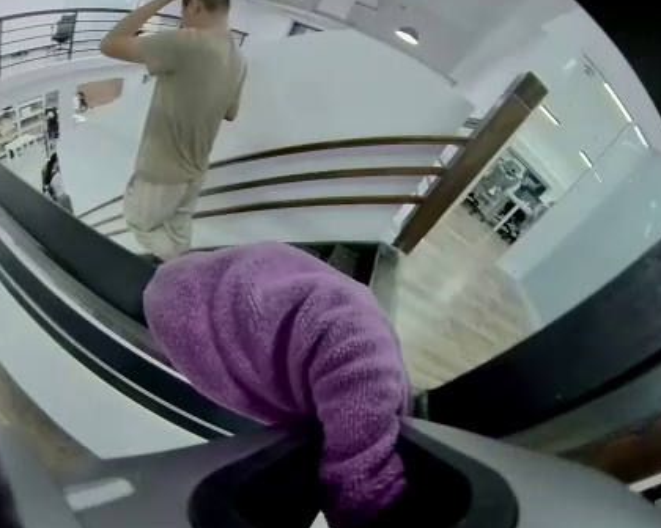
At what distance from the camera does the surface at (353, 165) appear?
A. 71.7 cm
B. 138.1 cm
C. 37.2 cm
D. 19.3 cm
B.
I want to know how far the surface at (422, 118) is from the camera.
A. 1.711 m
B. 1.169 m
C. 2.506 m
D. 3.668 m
B.
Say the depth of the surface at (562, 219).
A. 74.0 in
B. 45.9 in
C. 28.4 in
A.
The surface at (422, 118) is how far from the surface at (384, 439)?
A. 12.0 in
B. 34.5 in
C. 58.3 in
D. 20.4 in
C.
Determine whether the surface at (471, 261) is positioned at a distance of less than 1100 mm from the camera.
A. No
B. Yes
A.
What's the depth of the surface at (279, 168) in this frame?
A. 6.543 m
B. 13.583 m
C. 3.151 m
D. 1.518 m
D.
